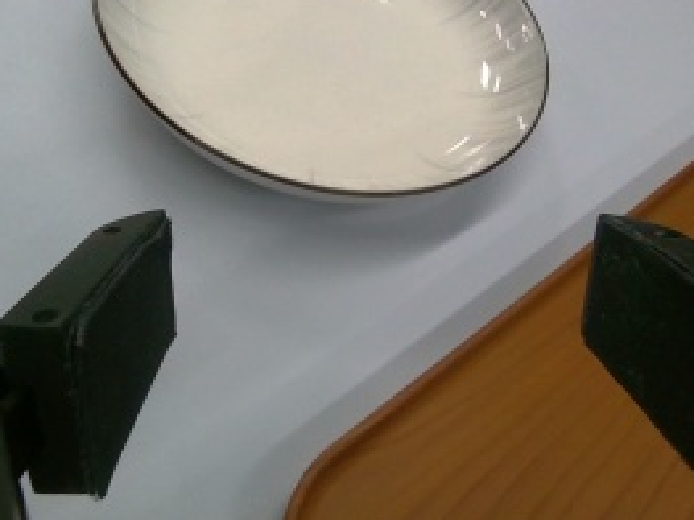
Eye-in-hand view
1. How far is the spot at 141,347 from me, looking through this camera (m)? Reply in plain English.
Its depth is about 0.085 metres.
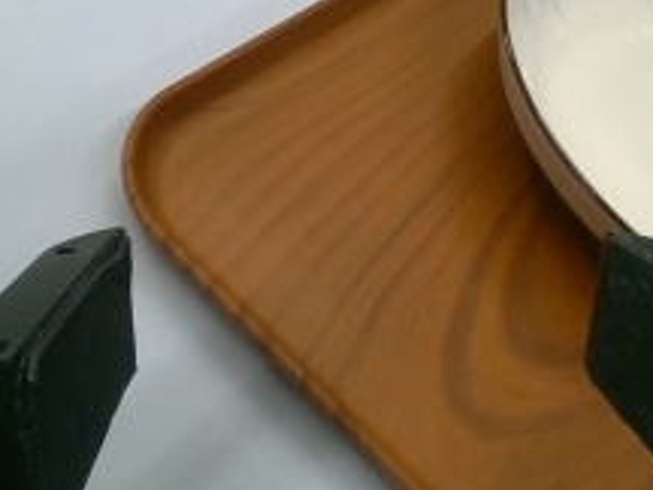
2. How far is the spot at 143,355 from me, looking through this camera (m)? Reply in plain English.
Its depth is about 0.156 metres.
